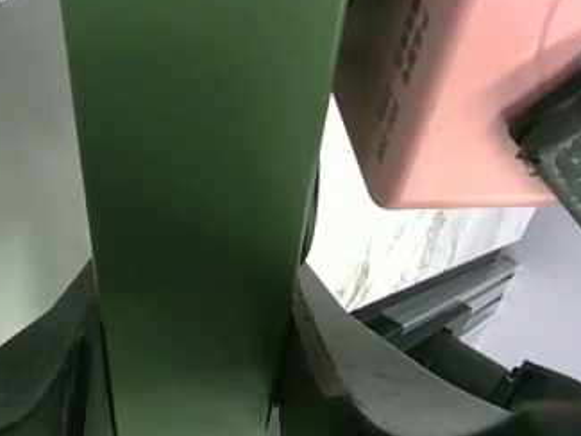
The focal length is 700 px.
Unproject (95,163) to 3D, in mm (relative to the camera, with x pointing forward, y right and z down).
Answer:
(80, -23, -6)

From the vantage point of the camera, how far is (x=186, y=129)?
0.08 metres

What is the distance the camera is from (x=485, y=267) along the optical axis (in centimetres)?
76.0

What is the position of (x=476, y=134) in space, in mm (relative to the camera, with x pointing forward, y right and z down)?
(76, 19, -9)

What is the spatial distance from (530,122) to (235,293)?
0.05 metres

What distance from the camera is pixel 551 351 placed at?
0.85 meters

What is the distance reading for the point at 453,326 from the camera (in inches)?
24.53

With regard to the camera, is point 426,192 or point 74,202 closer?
point 426,192

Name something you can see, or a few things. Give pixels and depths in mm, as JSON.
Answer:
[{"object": "green power strip", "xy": [201, 72], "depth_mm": 72}]

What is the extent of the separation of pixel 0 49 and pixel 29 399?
0.268 ft

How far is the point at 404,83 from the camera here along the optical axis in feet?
0.25

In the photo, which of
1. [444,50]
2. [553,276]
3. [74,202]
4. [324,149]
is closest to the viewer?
[444,50]

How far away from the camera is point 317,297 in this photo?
118 mm

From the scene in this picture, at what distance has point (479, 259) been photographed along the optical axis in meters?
0.72

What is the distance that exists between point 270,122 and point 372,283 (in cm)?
33.8

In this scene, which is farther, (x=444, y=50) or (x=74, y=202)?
(x=74, y=202)

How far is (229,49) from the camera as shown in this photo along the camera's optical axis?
0.232 feet
